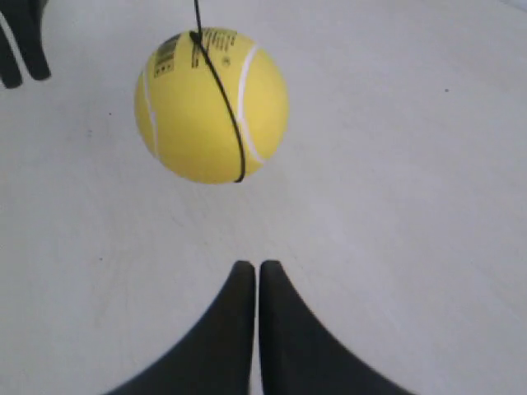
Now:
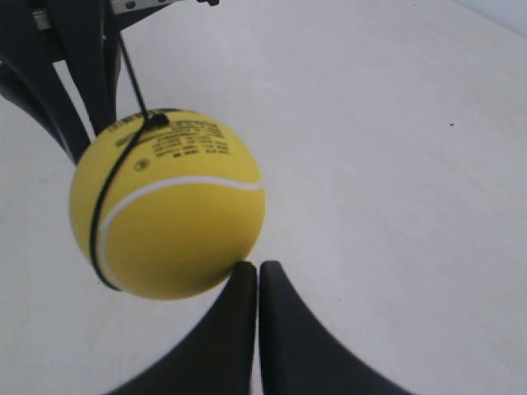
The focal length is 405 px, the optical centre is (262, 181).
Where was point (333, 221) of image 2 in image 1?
[333, 189]
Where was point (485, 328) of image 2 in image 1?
[490, 281]
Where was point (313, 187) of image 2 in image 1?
[311, 158]
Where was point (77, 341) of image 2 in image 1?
[81, 315]
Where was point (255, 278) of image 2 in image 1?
on the gripper
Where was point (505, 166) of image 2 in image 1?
[499, 130]
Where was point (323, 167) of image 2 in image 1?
[320, 139]
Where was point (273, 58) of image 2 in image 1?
[263, 39]
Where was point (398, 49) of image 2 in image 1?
[387, 26]
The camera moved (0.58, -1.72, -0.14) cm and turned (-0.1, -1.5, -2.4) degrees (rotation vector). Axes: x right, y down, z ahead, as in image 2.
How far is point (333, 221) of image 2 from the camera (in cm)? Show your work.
Match in image 1: (333, 189)
Lens distortion: small
With the camera's turn undone = (333, 189) rotated by (0.1, 1.5, 2.4) degrees = (344, 192)
Disparity in y = 192 − 221 = -29 px
Pixels from centre = 192 − 181 = 11 px
Depth = (focal length × move down − pixels from centre × move ahead) / disparity = (405 × (-1.72) − 11 × (-0.14)) / (-29) = (-696.6 − (-1.54)) / (-29) = -695.06 / (-29) = 24.0 cm
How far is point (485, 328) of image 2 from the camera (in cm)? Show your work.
Match in image 1: (490, 281)
Lens distortion: small
With the camera's turn undone = (490, 281) rotated by (0.1, 1.5, 2.4) degrees = (500, 292)
Disparity in y = 292 − 328 = -36 px
Pixels from centre = 292 − 181 = 111 px
Depth = (focal length × move down − pixels from centre × move ahead) / disparity = (405 × (-1.72) − 111 × (-0.14)) / (-36) = (-696.6 − (-15.54)) / (-36) = -681.06 / (-36) = 18.9 cm
